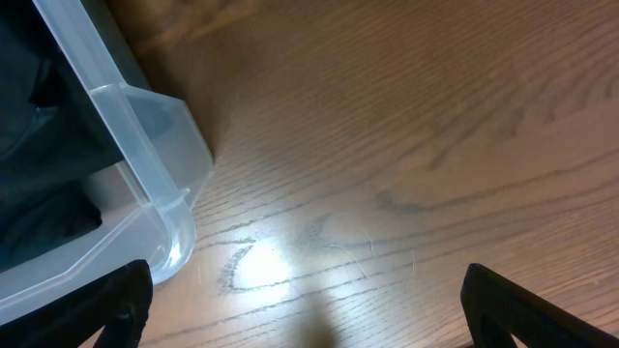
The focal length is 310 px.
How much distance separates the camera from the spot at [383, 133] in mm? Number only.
271
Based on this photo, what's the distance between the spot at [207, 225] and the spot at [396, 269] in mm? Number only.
184
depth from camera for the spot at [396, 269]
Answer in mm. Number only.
304
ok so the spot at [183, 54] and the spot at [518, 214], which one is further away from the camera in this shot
spot at [518, 214]
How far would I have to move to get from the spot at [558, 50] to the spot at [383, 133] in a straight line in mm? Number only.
160
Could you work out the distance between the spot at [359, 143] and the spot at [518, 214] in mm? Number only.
170
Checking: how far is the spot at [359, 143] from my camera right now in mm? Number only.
273
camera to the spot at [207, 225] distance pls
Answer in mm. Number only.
286
